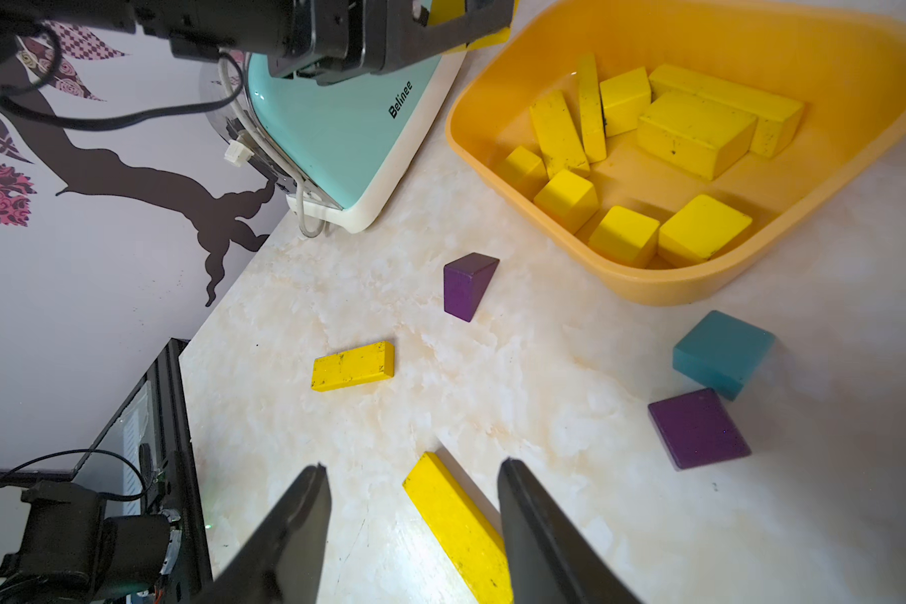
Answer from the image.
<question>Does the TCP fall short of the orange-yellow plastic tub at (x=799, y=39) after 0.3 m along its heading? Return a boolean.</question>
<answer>False</answer>
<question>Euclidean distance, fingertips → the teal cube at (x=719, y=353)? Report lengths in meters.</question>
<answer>It measures 0.171 m.</answer>
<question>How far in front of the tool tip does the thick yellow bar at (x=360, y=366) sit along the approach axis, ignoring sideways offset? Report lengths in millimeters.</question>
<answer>Roughly 188 mm.</answer>
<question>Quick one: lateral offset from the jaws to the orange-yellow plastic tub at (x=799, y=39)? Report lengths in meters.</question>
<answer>Looks like 0.209 m to the right.</answer>
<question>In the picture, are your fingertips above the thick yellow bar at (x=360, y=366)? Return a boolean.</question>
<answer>False.</answer>
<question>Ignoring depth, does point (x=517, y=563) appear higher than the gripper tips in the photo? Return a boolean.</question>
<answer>False.</answer>
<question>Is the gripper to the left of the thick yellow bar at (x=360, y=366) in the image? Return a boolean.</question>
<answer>False</answer>
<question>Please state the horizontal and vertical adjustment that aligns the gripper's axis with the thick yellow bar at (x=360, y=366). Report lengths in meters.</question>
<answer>The gripper should go 0.051 m to the left and 0.110 m down.</answer>
